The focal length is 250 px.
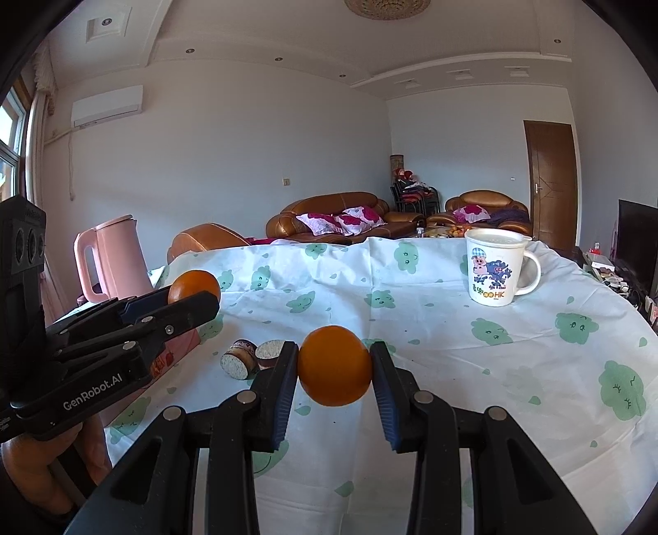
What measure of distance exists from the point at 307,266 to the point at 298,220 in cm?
237.8

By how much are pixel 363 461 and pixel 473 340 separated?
185 millimetres

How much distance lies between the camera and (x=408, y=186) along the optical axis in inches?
155.43

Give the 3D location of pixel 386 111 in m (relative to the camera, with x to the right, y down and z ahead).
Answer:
(1.067, -3.379, 4.050)

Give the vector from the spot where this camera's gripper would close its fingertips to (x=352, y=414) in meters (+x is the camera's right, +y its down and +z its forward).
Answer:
(0.015, 0.068, 0.054)

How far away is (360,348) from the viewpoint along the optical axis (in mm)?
111

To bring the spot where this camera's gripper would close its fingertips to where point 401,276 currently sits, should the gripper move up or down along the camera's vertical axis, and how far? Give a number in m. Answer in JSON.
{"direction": "up", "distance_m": 0.049}

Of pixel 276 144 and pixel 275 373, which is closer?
pixel 275 373

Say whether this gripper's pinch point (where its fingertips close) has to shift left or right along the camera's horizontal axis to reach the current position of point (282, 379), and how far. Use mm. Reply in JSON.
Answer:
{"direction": "left", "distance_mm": 20}

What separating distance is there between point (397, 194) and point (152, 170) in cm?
371.7

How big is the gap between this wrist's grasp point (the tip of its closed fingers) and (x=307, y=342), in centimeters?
2.0

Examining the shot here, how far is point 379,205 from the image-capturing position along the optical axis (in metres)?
3.753

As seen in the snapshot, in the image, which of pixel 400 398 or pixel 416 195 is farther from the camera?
pixel 416 195

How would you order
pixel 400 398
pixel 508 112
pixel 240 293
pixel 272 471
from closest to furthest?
pixel 400 398 → pixel 272 471 → pixel 240 293 → pixel 508 112

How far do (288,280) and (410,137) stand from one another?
474.5 cm

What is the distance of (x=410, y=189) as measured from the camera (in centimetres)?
392.8

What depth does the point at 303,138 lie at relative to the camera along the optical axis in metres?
3.003

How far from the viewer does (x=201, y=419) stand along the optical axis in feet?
0.222

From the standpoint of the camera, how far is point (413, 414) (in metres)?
0.071

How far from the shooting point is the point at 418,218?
3502 mm

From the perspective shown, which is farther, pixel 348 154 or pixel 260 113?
pixel 348 154

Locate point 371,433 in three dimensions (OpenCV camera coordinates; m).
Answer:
(0.029, 0.111, 0.161)

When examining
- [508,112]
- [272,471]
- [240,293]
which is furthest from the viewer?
[508,112]

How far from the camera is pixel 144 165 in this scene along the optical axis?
5.776ft

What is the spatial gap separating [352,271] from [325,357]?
0.350 metres

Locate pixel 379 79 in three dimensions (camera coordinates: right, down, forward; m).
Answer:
(0.774, -3.311, 3.055)

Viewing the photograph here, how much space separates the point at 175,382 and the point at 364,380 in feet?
0.781
